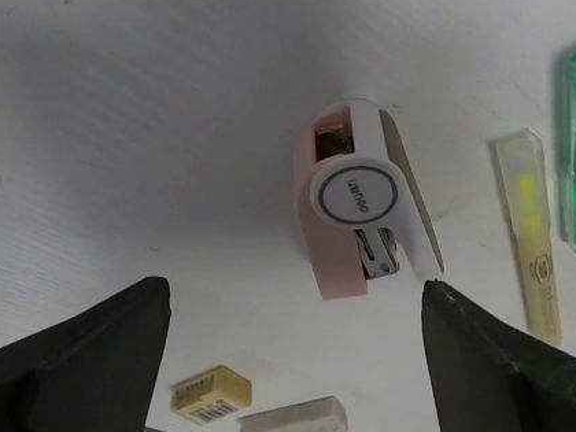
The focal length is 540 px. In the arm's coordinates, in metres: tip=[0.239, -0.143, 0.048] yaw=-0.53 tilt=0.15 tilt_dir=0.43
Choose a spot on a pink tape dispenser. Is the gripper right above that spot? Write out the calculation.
Pink tape dispenser: at (357, 199)
Going straight down, the gripper lands at: (286, 198)
Gap right in the picture ≈ 0.017 m
Gap up in the picture ≈ 0.022 m
Picture right, in the arm's axes = (cos(yaw), sin(yaw)) = (cos(-0.53), sin(-0.53)) = (0.863, -0.506)
Picture up, in the arm's axes = (-sin(yaw), cos(yaw)) = (0.506, 0.863)
Move = gap right × picture right + gap up × picture up = 0.017 × (0.863, -0.506) + 0.022 × (0.506, 0.863) = (0.026, 0.010) m
Target = tip + move = (0.239, -0.143) + (0.026, 0.010) = (0.265, -0.133) m
Distance to move = √(0.026² + 0.010²) = 0.028 m
Lined up (within 0.02 m)? 0.028 ≥ 0.02, so no
